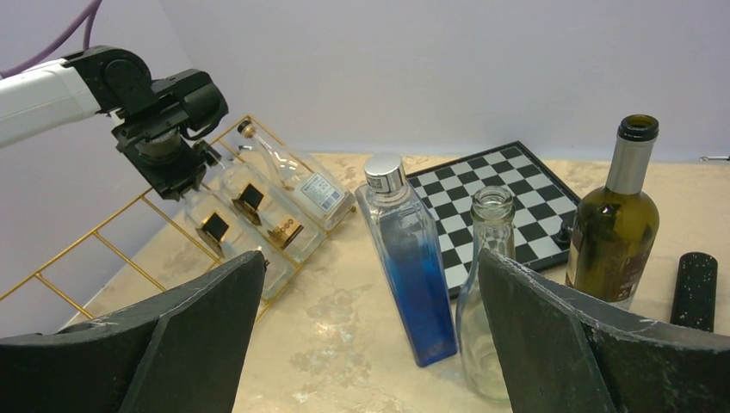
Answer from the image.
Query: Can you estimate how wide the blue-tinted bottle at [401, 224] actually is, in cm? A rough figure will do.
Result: ~6 centimetres
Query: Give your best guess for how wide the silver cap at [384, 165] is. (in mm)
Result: ~33 millimetres
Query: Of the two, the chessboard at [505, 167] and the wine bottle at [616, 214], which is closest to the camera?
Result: the wine bottle
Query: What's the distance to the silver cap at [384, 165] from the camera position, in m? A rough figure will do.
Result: ~0.32 metres
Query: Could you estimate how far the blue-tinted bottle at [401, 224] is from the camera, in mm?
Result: ~331 millimetres
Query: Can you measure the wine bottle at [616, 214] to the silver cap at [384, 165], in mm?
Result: ~230 millimetres
